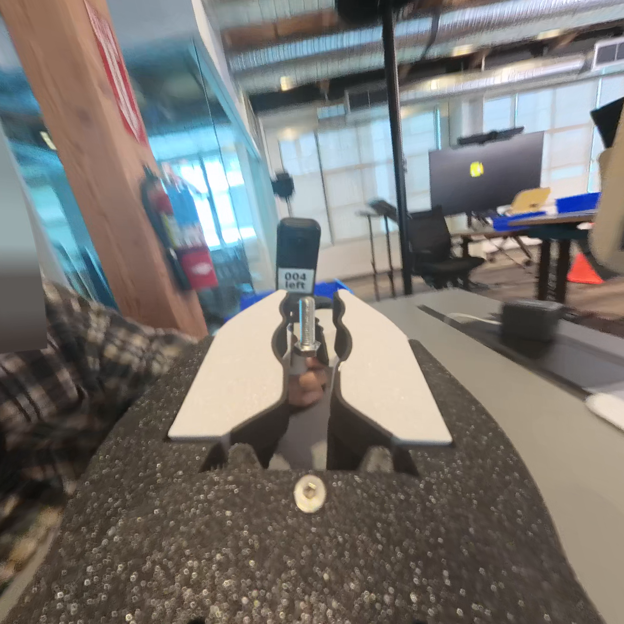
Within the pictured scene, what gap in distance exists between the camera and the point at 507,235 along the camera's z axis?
6.886 feet

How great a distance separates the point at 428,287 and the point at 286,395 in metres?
3.988

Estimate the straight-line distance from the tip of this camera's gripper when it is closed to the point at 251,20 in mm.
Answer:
3273

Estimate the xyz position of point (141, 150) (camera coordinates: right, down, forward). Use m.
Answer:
(-0.503, -0.476, 0.771)

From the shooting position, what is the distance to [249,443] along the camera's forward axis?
0.218ft

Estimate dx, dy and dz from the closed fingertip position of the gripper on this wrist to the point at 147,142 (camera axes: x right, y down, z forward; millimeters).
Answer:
(-508, -516, 666)

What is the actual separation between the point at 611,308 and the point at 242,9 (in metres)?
3.848

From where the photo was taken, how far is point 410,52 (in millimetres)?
2888

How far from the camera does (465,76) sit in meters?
3.970

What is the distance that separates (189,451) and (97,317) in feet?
1.505

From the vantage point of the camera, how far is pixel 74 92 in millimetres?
643

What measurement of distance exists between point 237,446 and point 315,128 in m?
5.722

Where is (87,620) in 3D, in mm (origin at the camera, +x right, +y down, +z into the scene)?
(-31, 42, 36)

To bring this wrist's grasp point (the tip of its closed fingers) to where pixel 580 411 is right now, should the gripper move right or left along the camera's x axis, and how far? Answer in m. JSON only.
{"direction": "right", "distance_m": 0.295}

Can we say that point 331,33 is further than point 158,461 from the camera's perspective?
Yes

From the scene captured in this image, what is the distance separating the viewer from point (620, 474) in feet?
0.721

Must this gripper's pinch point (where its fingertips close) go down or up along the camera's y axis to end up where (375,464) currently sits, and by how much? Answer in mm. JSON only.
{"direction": "down", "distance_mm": 42}

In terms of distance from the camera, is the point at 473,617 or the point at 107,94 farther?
the point at 107,94

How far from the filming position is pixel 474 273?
4048 mm

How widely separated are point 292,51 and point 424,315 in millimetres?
3399

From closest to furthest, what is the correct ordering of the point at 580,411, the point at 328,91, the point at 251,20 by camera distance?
the point at 580,411
the point at 251,20
the point at 328,91

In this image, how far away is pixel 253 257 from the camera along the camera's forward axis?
4683 millimetres

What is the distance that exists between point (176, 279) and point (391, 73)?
123.9 cm

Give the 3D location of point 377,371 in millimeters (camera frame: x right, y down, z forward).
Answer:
(20, 18, 81)

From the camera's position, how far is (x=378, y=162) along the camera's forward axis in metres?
4.973

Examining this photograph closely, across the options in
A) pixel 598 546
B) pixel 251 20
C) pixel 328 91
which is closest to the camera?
pixel 598 546

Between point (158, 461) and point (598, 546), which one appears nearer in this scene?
point (158, 461)
